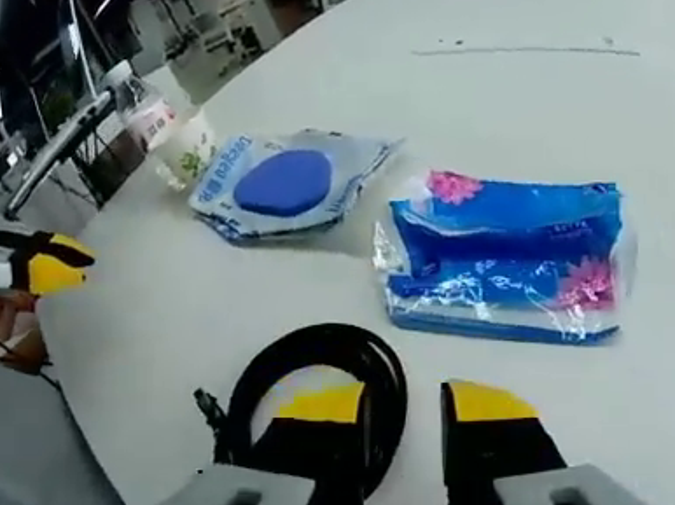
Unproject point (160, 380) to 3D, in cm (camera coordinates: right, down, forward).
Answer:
(-13.9, 9.9, 25.0)

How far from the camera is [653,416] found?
0.349 ft

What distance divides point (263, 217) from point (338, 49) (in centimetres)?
40.8

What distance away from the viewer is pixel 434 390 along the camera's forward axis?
16.8 cm

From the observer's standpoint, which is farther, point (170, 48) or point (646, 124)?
point (170, 48)

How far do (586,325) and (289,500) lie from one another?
0.526 feet

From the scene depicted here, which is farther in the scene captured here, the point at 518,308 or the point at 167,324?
the point at 167,324

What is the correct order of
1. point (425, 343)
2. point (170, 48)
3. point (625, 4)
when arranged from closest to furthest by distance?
point (425, 343) → point (625, 4) → point (170, 48)

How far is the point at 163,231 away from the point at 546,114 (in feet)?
1.34

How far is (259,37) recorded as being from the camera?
12.904 feet

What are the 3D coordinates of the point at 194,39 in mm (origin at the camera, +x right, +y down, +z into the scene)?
(-2069, -2812, 4173)

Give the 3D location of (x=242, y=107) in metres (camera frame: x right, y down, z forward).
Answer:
(-0.161, -0.231, 0.556)

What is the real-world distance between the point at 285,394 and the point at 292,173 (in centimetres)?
19.5

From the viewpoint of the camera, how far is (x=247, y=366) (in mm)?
214

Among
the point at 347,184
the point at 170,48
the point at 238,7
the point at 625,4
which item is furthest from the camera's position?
the point at 170,48

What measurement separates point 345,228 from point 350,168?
5.9cm

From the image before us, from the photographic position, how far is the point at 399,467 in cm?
15.0

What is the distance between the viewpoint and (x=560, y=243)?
16.2 centimetres

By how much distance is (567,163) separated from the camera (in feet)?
0.71

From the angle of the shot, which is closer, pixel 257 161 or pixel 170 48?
pixel 257 161

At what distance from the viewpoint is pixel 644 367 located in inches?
4.79

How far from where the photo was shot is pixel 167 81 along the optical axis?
179.1cm

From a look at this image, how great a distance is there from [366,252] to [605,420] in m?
0.18
